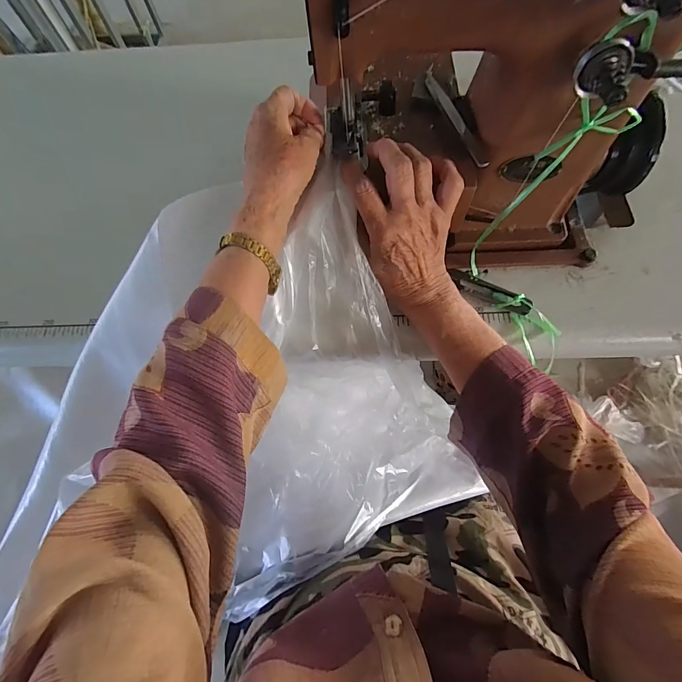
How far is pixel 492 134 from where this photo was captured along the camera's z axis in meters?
0.310

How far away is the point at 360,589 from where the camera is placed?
30.2cm

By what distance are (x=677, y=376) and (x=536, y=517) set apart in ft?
3.440

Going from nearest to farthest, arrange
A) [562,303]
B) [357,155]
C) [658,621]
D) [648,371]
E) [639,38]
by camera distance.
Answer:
[658,621] < [639,38] < [357,155] < [562,303] < [648,371]

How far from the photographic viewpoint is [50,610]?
16.4 centimetres

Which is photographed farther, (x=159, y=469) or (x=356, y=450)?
(x=356, y=450)

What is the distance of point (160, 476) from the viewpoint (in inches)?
8.14

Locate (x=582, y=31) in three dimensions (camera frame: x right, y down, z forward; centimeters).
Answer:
(15.4, -19.7, 23.5)

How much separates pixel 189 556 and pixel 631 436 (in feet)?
3.690

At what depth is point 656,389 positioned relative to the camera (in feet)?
3.306

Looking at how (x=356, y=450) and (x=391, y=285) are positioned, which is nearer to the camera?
(x=391, y=285)

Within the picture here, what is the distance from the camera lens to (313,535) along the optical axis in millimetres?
435

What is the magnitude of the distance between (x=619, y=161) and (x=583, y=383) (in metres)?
0.879

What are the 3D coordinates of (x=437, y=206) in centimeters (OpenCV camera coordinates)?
(8.4, -11.7, 31.8)

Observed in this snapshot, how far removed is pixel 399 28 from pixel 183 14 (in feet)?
7.090

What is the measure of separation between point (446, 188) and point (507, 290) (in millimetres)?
128

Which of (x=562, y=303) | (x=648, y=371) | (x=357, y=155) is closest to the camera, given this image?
(x=357, y=155)

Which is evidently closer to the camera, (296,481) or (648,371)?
(296,481)

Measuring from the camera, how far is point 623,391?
1.033 m

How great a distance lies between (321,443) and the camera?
1.523ft

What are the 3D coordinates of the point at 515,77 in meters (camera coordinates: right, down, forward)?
(0.129, -0.194, 0.272)

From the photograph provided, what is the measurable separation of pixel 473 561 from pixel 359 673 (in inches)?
10.69

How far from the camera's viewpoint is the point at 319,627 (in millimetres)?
289
